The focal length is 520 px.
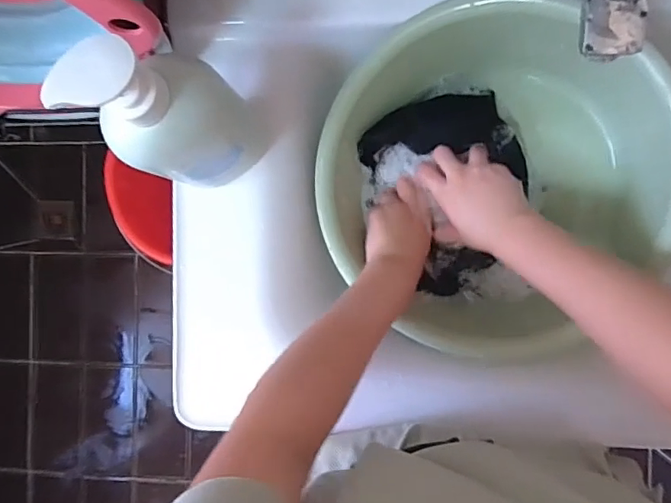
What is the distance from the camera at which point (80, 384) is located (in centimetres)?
147.5

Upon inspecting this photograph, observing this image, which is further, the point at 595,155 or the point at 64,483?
the point at 64,483

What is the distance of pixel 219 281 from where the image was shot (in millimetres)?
520

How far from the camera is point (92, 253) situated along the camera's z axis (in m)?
1.463

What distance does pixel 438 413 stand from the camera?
45.1cm

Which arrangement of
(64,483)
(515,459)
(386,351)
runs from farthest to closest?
(64,483) → (386,351) → (515,459)

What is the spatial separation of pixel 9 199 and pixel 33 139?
0.186m

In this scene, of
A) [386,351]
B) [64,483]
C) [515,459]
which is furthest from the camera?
[64,483]

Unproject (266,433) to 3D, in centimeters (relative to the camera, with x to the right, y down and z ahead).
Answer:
(-4.7, 12.3, 35.0)

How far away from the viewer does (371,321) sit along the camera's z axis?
16.99 inches

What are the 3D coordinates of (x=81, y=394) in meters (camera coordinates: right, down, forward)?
(-0.726, 0.410, 1.486)

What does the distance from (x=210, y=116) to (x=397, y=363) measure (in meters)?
0.275

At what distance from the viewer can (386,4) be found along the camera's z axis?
0.459 m

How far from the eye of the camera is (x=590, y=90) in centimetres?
51.2

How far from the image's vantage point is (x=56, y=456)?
1498 millimetres

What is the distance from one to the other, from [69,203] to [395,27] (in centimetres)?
128.6

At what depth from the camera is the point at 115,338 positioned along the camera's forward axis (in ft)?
4.929

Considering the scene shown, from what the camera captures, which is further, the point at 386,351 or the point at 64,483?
the point at 64,483

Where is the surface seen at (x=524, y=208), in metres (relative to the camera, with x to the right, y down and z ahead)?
(0.167, -0.038, 0.458)

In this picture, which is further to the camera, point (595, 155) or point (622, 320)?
point (595, 155)

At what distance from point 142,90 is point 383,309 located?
256mm

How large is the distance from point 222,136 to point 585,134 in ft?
1.188

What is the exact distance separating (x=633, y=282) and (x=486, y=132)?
0.734ft
